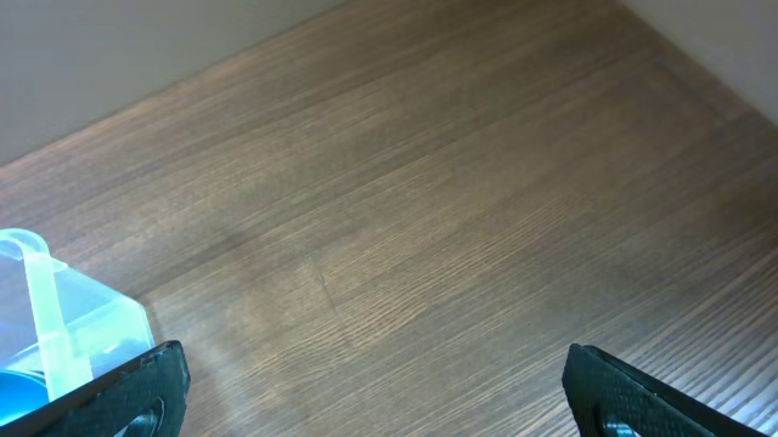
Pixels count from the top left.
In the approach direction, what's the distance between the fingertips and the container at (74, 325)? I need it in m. The container at (74, 325): 0.132 m.
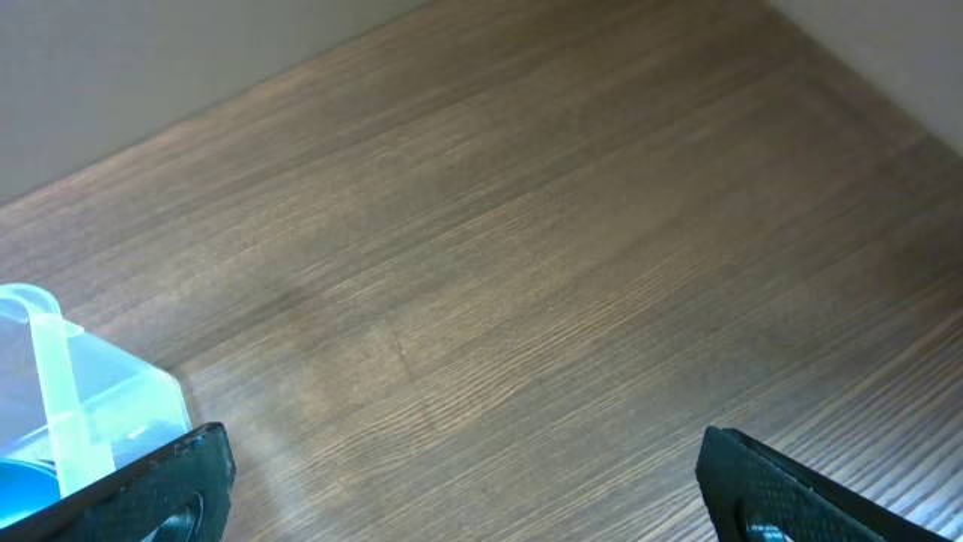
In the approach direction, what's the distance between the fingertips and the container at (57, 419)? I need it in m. The container at (57, 419): 0.104 m.
